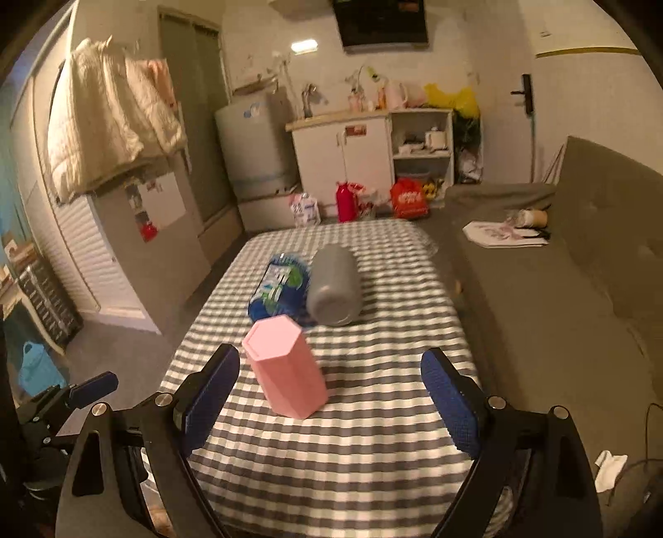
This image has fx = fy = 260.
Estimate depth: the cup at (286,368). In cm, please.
~19.5 cm

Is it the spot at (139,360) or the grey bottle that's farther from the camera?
the spot at (139,360)

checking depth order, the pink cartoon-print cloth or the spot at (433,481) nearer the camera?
There isn't a pink cartoon-print cloth in this view.

